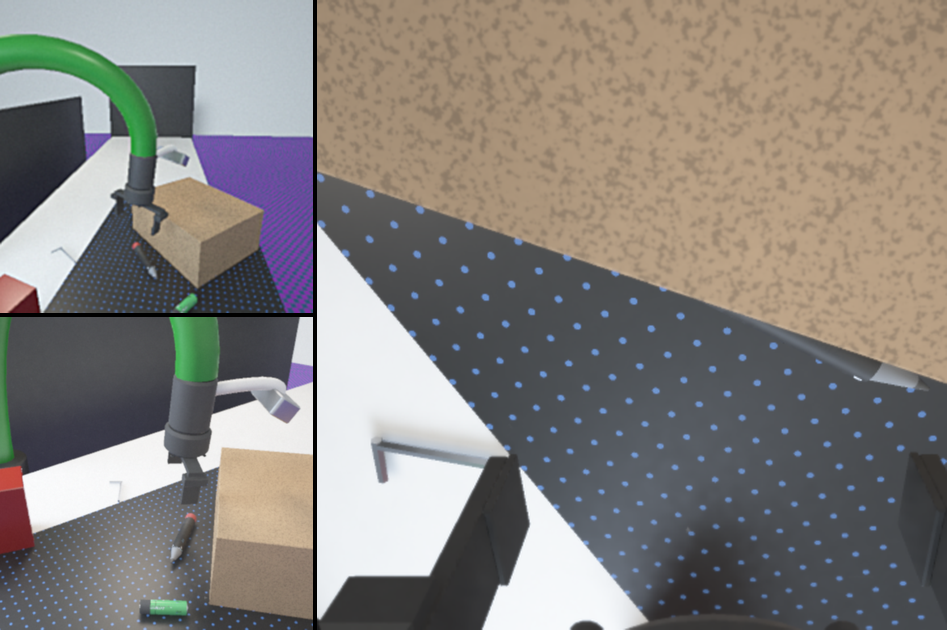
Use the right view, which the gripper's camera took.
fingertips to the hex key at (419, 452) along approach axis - 3.8 in.
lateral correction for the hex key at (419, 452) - Left by 4.8 in.
